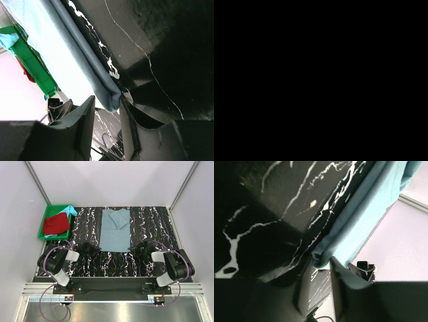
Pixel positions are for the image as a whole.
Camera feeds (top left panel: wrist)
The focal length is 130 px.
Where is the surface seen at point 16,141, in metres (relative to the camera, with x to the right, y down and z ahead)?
(-0.022, 0.014, 0.031)

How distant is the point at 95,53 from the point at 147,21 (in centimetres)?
7.6

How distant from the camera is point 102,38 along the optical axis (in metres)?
0.114

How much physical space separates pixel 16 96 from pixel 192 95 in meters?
0.890

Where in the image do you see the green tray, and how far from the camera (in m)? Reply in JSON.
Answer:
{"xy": [30, 64], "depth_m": 0.578}

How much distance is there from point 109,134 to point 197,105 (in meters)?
0.263

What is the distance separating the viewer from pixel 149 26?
7.3cm

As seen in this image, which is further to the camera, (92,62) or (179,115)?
(92,62)

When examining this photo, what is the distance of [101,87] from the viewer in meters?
0.140

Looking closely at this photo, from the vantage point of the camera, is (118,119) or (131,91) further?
(118,119)

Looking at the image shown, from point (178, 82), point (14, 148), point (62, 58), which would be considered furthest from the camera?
point (62, 58)

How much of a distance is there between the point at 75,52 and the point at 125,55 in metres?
0.056

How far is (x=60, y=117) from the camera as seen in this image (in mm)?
362

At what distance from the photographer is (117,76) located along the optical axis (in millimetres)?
131

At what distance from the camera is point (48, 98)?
0.456 m

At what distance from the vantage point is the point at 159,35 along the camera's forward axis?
0.235ft

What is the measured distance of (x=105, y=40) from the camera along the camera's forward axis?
0.112 metres

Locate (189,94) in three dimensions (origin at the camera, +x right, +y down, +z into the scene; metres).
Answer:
(0.049, 0.007, 0.078)
